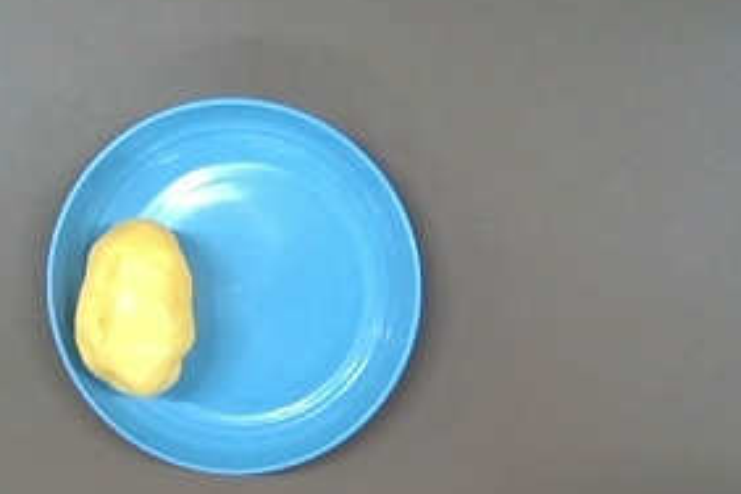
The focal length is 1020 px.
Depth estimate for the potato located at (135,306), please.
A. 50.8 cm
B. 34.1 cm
A
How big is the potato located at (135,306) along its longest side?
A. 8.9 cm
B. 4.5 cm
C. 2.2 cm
A
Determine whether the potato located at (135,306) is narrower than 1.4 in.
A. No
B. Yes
A
